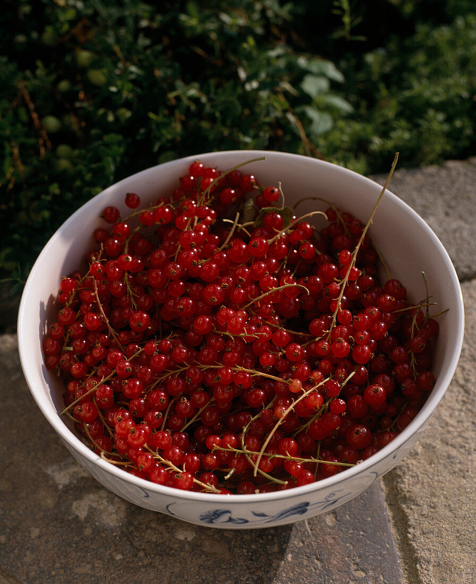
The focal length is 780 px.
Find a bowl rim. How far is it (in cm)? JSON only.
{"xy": [252, 497], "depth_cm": 30.0}
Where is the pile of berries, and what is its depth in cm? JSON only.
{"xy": [235, 339], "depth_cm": 34.9}
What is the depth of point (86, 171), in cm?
44.9
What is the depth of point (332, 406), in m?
0.33
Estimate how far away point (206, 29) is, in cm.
49.0
